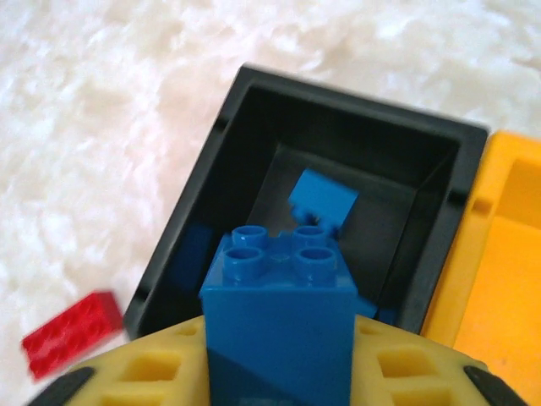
1. distance gripper fingertips→the blue brick near x=279, y=321? Answer in a sentence.
The Euclidean distance from the gripper fingertips to the blue brick near x=279, y=321 is 0.027 m.
